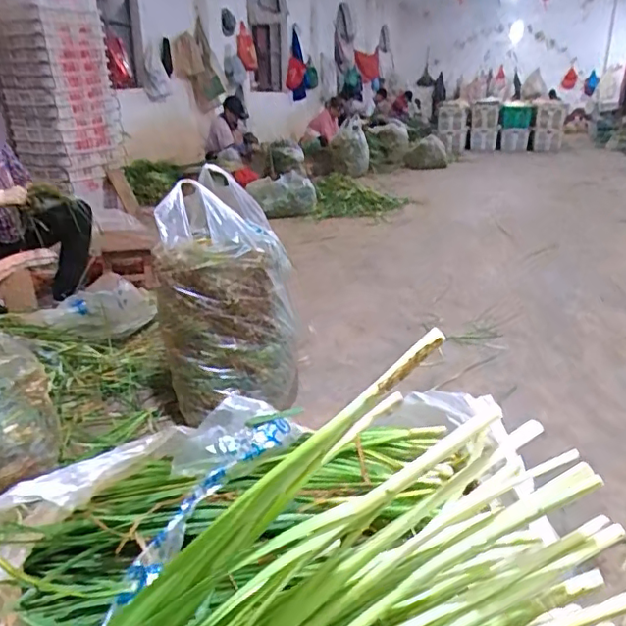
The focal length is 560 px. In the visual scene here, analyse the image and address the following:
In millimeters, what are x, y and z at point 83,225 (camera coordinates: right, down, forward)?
(-944, -362, 2327)

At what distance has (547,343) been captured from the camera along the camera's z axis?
2111 mm

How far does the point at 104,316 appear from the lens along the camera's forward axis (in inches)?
74.88

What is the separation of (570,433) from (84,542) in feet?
4.393

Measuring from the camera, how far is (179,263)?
1.369 m

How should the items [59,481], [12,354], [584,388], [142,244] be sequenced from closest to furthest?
[59,481] < [12,354] < [584,388] < [142,244]

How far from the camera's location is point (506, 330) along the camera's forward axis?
2.247 meters

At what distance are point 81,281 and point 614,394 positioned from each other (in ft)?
7.529

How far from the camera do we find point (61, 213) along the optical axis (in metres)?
2.216

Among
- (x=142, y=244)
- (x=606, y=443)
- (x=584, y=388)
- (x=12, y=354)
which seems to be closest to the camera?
(x=12, y=354)

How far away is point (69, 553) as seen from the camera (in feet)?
2.136

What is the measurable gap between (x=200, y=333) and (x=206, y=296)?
0.314ft

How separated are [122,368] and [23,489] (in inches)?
46.25

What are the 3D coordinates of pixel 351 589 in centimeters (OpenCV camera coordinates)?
(1.7, 11.8, 24.2)

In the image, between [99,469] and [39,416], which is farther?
[39,416]

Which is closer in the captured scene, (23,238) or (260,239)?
(260,239)

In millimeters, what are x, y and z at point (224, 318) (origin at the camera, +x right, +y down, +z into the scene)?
(-224, 14, 1425)

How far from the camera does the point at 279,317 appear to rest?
1490 millimetres

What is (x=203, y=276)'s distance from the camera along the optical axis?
1.381m

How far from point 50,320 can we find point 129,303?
0.830 feet

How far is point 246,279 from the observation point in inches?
55.91

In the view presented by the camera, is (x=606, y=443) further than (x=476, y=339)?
No

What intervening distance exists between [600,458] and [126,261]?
208.2 cm
